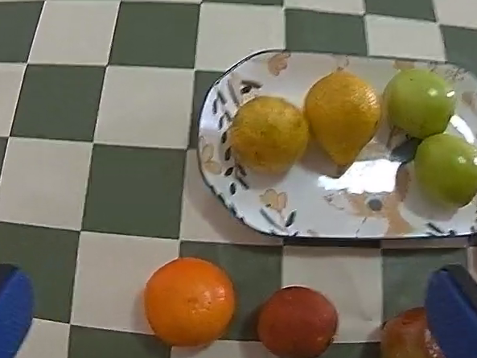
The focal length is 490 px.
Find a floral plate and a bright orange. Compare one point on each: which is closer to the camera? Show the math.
Floral plate: pixel (368, 201), depth ≈ 37.7 cm
Bright orange: pixel (189, 299), depth ≈ 30.8 cm
Depths: 30.8 < 37.7
Closer to the camera: bright orange
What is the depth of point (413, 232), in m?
0.348
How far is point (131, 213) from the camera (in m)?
0.379
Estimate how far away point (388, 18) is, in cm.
46.0
